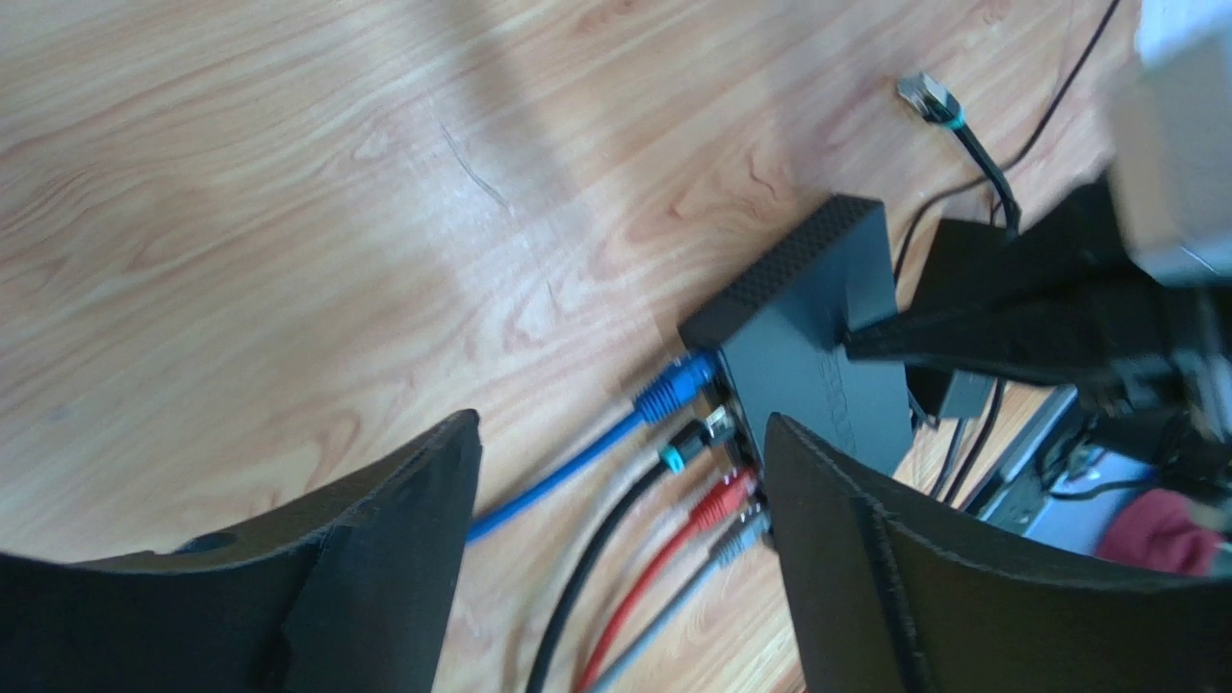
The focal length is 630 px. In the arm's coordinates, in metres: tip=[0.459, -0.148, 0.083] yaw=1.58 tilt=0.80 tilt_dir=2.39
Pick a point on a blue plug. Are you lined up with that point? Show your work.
Blue plug: pixel (675, 387)
Where the gripper would land, going straight down: (503, 355)
Offset right in the image ≈ 0.060 m
Offset up in the image ≈ -0.020 m
Image right, in the arm's axes = (cos(yaw), sin(yaw)) = (cos(1.58), sin(1.58)) = (-0.009, 1.000)
Image up, in the arm's axes = (-sin(yaw), cos(yaw)) = (-1.000, -0.009)
Move = offset right × image right + offset up × image up = 0.060 × (-0.009, 1.000) + (-0.020) × (-1.000, -0.009) = (0.019, 0.060) m
Goal = tip + move = (0.459, -0.148) + (0.019, 0.060) = (0.478, -0.088) m
Length of the move = √(0.019² + 0.060²) = 0.063 m
Lined up (within 0.02 m)? 0.063 ≥ 0.02, so no
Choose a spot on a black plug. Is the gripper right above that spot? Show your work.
Black plug: pixel (692, 446)
Where the gripper would land, going straight down: (503, 355)
Offset right in the image ≈ 0.072 m
Offset up in the image ≈ -0.048 m
Image right, in the arm's axes = (cos(yaw), sin(yaw)) = (cos(1.58), sin(1.58)) = (-0.009, 1.000)
Image up, in the arm's axes = (-sin(yaw), cos(yaw)) = (-1.000, -0.009)
Move = offset right × image right + offset up × image up = 0.072 × (-0.009, 1.000) + (-0.048) × (-1.000, -0.009) = (0.047, 0.072) m
Goal = tip + move = (0.459, -0.148) + (0.047, 0.072) = (0.506, -0.076) m
Length of the move = √(0.047² + 0.072²) = 0.086 m
Lined up (within 0.02 m)? 0.086 ≥ 0.02, so no
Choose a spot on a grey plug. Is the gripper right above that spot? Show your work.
Grey plug: pixel (749, 531)
Where the gripper would land, going straight down: (503, 355)
Offset right in the image ≈ 0.114 m
Offset up in the image ≈ -0.106 m
Image right, in the arm's axes = (cos(yaw), sin(yaw)) = (cos(1.58), sin(1.58)) = (-0.009, 1.000)
Image up, in the arm's axes = (-sin(yaw), cos(yaw)) = (-1.000, -0.009)
Move = offset right × image right + offset up × image up = 0.114 × (-0.009, 1.000) + (-0.106) × (-1.000, -0.009) = (0.105, 0.115) m
Goal = tip + move = (0.459, -0.148) + (0.105, 0.115) = (0.564, -0.033) m
Length of the move = √(0.105² + 0.115²) = 0.156 m
Lined up (within 0.02 m)? 0.156 ≥ 0.02, so no
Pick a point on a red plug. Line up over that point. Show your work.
Red plug: pixel (727, 500)
Where the gripper would land, going straight down: (503, 355)
Offset right in the image ≈ 0.097 m
Offset up in the image ≈ -0.083 m
Image right, in the arm's axes = (cos(yaw), sin(yaw)) = (cos(1.58), sin(1.58)) = (-0.009, 1.000)
Image up, in the arm's axes = (-sin(yaw), cos(yaw)) = (-1.000, -0.009)
Move = offset right × image right + offset up × image up = 0.097 × (-0.009, 1.000) + (-0.083) × (-1.000, -0.009) = (0.082, 0.098) m
Goal = tip + move = (0.459, -0.148) + (0.082, 0.098) = (0.541, -0.050) m
Length of the move = √(0.082² + 0.098²) = 0.128 m
Already lined up (within 0.02 m)? 0.128 ≥ 0.02, so no
